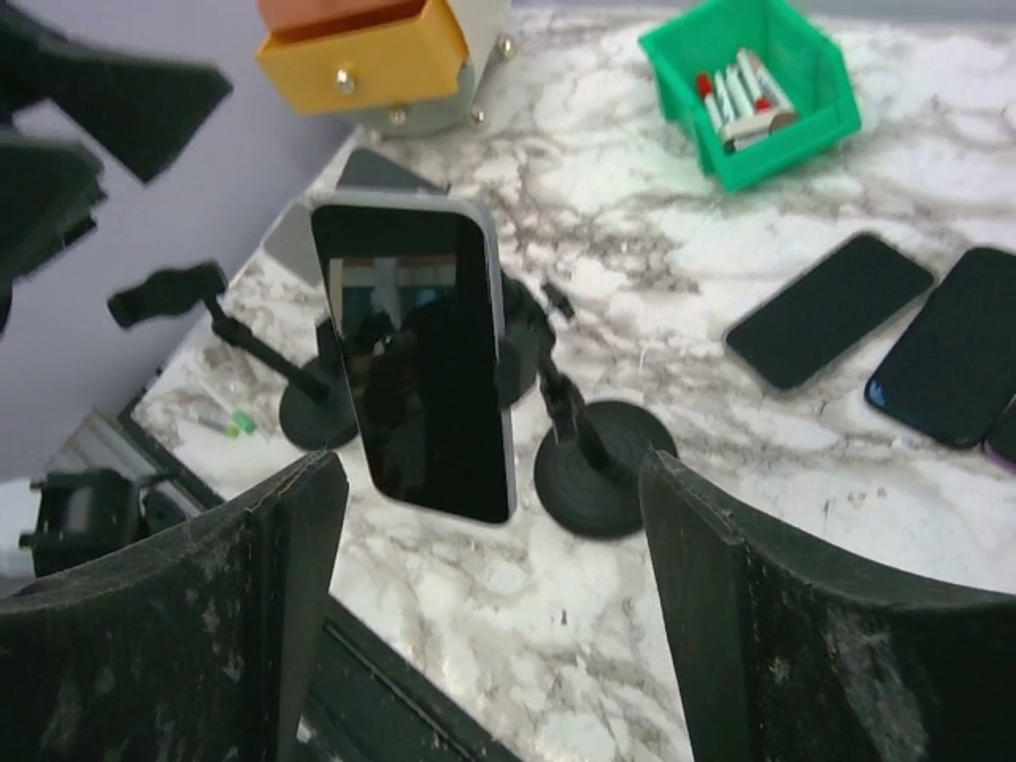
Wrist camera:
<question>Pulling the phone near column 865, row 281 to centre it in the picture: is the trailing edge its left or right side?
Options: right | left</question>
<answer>right</answer>
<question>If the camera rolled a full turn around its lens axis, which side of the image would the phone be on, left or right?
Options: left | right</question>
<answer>right</answer>
